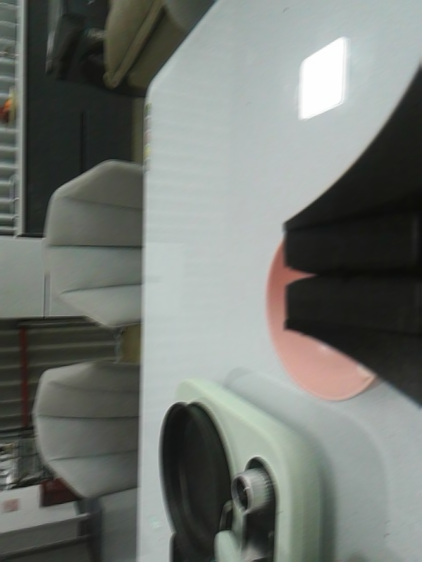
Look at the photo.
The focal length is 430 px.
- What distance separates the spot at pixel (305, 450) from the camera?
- approximately 37.4 cm
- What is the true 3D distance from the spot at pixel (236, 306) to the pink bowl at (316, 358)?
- approximately 21.2 cm
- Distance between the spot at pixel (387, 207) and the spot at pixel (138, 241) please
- approximately 134.2 cm
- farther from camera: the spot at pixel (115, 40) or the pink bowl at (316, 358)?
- the spot at pixel (115, 40)
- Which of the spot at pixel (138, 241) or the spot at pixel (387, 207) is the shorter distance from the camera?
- the spot at pixel (387, 207)
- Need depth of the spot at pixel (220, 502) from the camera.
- approximately 42.2 cm
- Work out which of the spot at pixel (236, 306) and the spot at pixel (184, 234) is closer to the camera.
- the spot at pixel (236, 306)
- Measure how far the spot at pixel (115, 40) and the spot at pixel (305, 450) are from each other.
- approximately 154.9 cm
